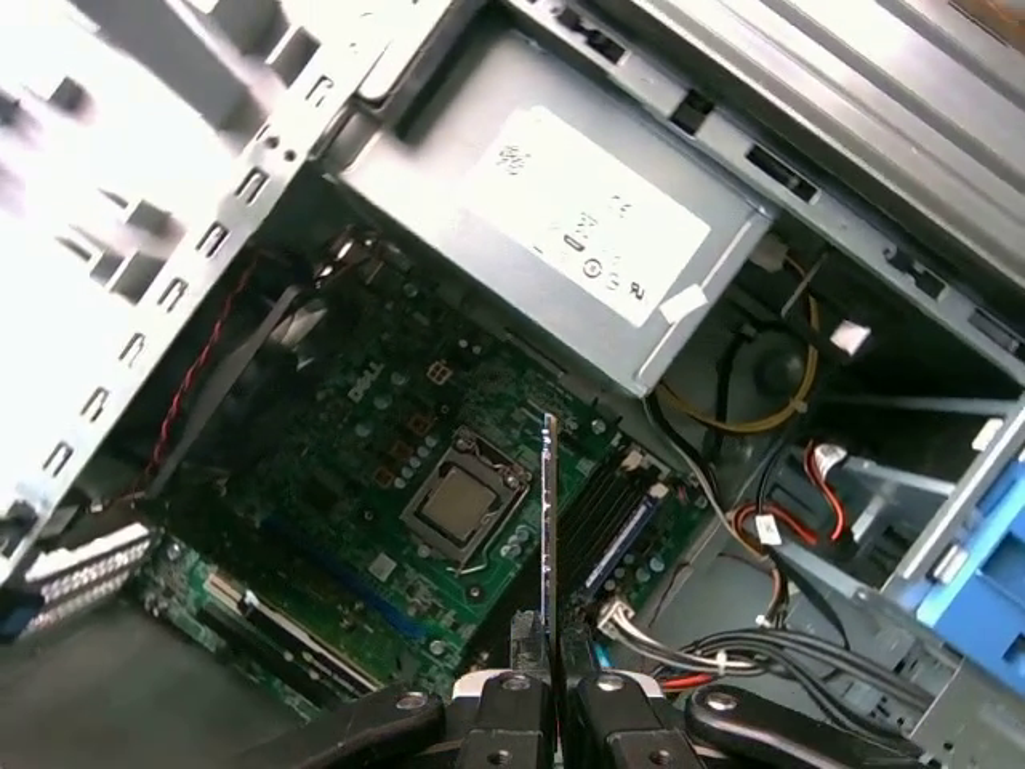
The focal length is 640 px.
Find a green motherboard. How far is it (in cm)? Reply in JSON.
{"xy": [354, 559], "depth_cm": 36.5}
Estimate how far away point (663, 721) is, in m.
0.107
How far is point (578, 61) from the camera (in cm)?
21.1
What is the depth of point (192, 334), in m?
0.213
